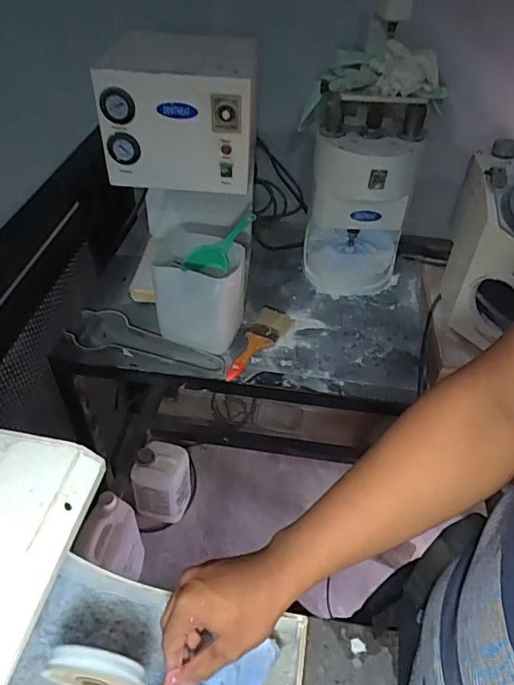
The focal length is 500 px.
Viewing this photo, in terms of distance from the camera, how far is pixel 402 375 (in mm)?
899

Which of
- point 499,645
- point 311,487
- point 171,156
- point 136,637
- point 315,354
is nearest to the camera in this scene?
point 499,645

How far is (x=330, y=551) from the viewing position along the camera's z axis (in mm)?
435

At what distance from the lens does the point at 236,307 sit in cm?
86.3

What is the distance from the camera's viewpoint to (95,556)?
1.107 metres

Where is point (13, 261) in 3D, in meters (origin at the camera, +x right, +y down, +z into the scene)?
(-0.551, -0.183, 1.127)

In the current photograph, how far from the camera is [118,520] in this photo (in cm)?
116.0

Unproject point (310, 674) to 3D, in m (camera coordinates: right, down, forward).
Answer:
(0.060, 0.374, 0.563)

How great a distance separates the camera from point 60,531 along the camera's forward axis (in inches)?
13.40

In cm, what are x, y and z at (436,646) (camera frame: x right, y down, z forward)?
(13.9, 23.6, 38.7)

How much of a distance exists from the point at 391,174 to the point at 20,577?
825 millimetres

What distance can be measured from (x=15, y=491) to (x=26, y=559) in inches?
1.98

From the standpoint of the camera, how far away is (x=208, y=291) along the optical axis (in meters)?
0.823

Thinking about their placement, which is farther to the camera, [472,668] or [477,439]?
[477,439]

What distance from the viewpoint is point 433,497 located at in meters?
0.422

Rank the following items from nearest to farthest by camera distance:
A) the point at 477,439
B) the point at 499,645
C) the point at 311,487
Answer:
the point at 499,645
the point at 477,439
the point at 311,487

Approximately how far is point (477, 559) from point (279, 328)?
63.6 centimetres

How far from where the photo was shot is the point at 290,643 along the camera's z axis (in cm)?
57.8

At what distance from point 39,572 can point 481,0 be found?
96.1 centimetres

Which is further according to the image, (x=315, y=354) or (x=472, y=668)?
(x=315, y=354)

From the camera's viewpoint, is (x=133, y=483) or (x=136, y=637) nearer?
(x=136, y=637)

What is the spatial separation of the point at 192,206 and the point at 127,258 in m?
0.195

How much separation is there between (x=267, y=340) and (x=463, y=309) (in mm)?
348
